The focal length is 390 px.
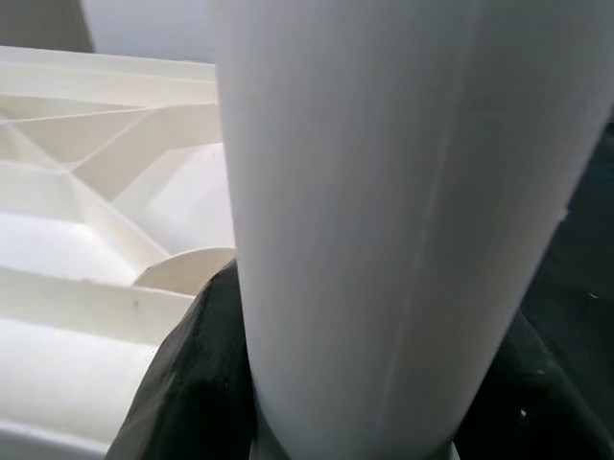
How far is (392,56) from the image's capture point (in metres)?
0.039

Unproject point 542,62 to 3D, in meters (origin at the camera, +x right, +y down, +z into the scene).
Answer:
(0.024, -0.016, 0.038)

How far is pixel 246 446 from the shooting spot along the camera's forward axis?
0.058 metres

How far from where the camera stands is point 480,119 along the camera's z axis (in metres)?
0.040

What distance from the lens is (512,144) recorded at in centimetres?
4.1

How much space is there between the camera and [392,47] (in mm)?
39

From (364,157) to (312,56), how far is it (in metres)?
0.013

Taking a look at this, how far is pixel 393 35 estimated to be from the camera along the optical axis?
3.8cm

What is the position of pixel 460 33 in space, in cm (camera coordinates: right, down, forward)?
(1.5, -1.8, 3.6)

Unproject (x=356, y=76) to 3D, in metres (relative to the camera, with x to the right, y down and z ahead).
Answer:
(0.006, -0.016, 0.042)

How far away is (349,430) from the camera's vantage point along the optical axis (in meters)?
0.054

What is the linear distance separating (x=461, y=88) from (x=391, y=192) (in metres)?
0.013

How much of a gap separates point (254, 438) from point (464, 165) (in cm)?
5.2

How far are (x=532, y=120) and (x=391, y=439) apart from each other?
4.5 centimetres

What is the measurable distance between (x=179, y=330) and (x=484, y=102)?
5.3cm

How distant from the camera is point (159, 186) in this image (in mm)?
227

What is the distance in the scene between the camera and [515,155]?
0.138 ft
